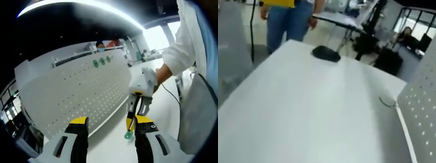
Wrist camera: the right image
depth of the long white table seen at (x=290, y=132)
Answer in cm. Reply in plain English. Along the camera's viewing axis, the long white table seen at (x=290, y=132) is 21.1 cm out.
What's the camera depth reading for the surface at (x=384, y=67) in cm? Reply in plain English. The estimated depth of the surface at (x=384, y=67) from the camera is 253.7 cm.
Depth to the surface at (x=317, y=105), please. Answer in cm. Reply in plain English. The scene depth at the surface at (x=317, y=105) is 28.5 cm.
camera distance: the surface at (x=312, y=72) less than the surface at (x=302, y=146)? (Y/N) N.
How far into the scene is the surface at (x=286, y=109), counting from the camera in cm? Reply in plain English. The photo places the surface at (x=286, y=109) at a depth of 24.9 cm.
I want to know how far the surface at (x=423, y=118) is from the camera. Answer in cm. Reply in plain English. The distance between the camera and the surface at (x=423, y=118) comes out to 25.2 cm.
